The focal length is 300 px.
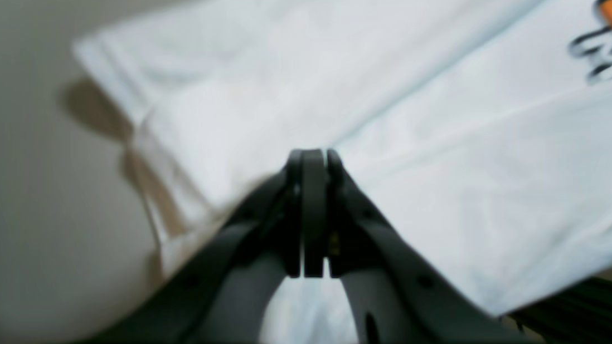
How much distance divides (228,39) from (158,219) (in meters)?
0.098

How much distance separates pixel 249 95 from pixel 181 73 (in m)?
0.037

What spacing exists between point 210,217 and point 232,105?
0.191 ft

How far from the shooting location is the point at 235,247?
0.241 ft

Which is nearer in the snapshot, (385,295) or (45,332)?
(385,295)

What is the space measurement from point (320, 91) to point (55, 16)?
0.470ft

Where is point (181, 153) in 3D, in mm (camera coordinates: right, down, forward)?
(-60, -9, 148)

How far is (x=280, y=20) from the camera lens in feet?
0.530

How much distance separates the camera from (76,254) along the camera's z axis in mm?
147

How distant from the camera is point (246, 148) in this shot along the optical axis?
0.155 meters

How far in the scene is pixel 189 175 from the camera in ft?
0.480

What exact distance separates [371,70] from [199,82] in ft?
0.293

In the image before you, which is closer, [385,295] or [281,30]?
[385,295]

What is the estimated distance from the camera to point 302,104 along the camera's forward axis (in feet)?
0.526

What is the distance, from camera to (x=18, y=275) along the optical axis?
0.484ft

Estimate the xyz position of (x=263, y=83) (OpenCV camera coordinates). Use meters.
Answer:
(-0.022, -0.046, 0.161)

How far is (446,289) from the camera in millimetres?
61

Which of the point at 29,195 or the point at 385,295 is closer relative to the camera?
the point at 385,295

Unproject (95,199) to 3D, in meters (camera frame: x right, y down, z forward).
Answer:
(-0.104, 0.014, 0.150)

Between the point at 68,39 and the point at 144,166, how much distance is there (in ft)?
0.260

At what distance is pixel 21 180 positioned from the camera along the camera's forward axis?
5.98 inches
